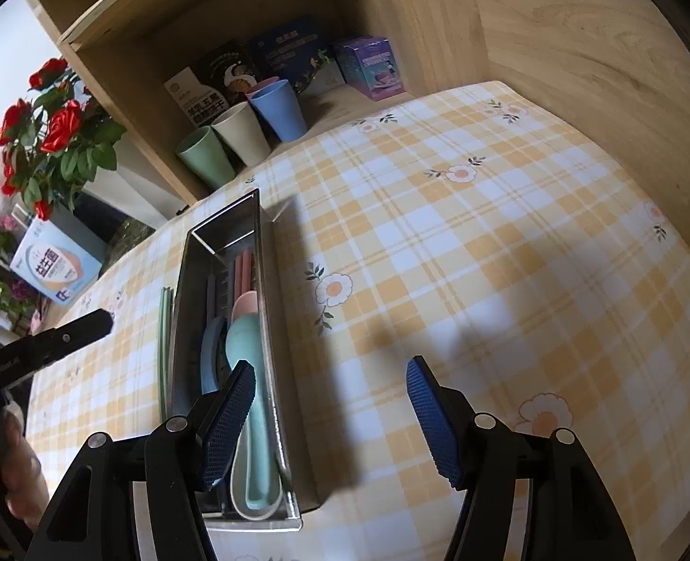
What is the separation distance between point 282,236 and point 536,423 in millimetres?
266

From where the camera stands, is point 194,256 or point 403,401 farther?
point 194,256

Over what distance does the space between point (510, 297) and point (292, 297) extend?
16.7cm

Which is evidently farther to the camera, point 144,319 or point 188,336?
point 144,319

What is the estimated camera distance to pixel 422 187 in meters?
0.260

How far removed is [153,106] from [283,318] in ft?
1.464

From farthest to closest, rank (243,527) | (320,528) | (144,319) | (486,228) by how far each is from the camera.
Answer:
(144,319) → (486,228) → (320,528) → (243,527)

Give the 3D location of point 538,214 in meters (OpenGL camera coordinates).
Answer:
(0.162, 0.056, -0.201)

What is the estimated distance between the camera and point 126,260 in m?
0.418

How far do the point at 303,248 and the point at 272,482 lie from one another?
197mm

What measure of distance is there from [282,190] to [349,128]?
0.141 metres

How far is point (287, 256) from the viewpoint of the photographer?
266 mm

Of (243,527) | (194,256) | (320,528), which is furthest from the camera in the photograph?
(194,256)

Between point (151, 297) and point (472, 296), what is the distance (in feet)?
1.182

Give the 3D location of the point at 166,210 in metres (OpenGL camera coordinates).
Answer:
(-0.317, 0.130, -0.443)

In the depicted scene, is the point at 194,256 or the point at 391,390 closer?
the point at 391,390

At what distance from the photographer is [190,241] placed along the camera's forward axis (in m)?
0.278

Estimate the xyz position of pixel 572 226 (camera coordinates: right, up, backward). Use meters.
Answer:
(0.188, 0.047, -0.183)

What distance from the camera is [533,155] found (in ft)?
0.786

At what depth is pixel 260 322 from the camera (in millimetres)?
178

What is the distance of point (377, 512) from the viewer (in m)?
0.127

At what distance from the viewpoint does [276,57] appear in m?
0.481

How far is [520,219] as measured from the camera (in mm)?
204
